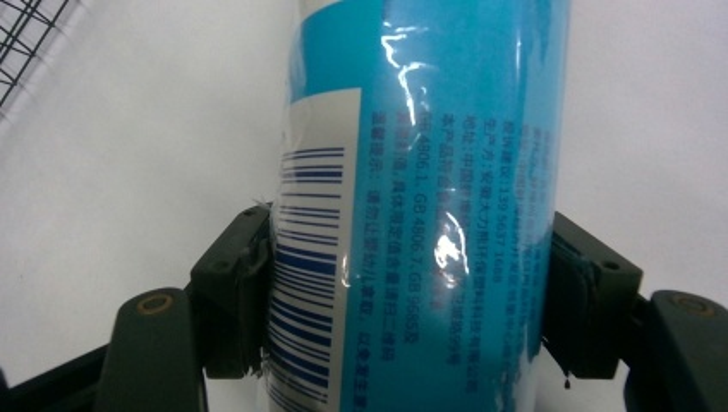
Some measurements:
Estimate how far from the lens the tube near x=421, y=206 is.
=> About 1.9 in.
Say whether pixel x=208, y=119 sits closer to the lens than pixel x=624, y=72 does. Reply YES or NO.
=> NO.
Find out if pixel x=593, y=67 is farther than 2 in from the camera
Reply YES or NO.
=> YES.
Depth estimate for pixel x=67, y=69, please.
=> About 5.3 in.
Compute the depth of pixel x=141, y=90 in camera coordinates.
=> About 5.1 in.
